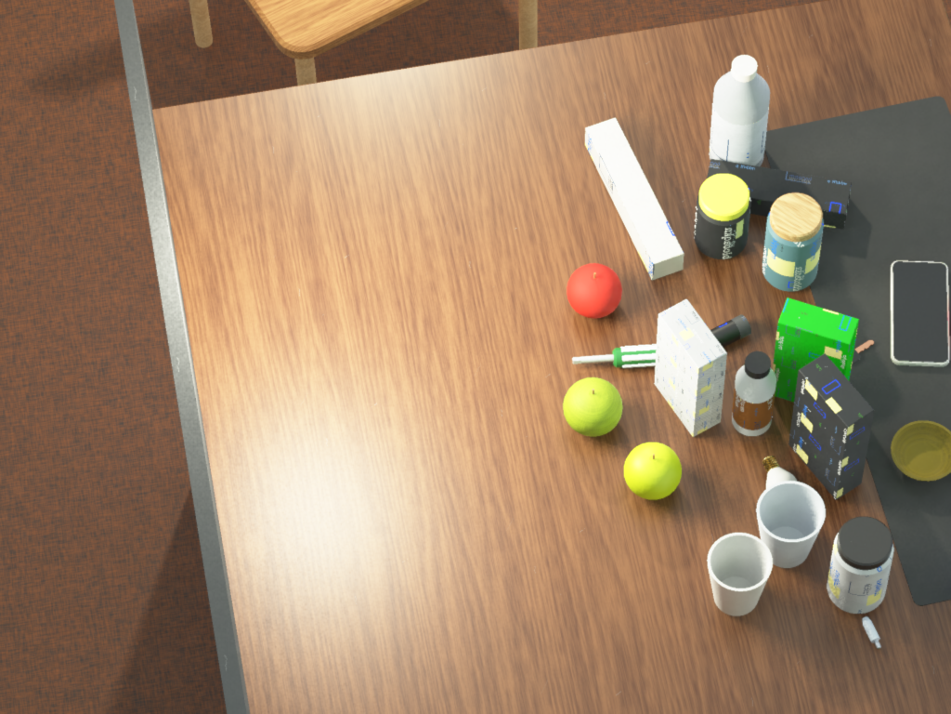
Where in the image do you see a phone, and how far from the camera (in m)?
[919, 313], 3.992 m

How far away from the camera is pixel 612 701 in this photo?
376.1 cm

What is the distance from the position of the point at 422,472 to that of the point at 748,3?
1.707 m

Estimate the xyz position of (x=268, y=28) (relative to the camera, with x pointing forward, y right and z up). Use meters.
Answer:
(4.818, -0.299, 0.475)

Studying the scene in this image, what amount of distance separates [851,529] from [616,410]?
33.3cm

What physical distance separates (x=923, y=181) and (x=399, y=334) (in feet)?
2.214

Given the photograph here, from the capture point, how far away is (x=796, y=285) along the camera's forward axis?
4003 mm

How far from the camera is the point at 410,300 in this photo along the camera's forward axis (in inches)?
158.52

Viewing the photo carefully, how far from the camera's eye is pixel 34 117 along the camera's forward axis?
17.375 ft

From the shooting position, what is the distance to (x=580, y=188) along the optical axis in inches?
161.48

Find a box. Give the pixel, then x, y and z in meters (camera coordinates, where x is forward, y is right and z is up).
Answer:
(810, 342), at (3.815, 0.383, 0.016)

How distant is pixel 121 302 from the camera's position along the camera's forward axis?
16.809 feet

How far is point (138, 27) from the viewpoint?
211.77 inches

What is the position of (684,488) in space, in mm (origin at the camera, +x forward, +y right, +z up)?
(3893, 245, -154)

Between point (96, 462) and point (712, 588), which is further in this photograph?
point (96, 462)

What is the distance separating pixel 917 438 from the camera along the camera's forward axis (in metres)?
3.911

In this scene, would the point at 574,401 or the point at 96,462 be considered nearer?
the point at 574,401

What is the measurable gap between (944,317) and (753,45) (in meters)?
0.458
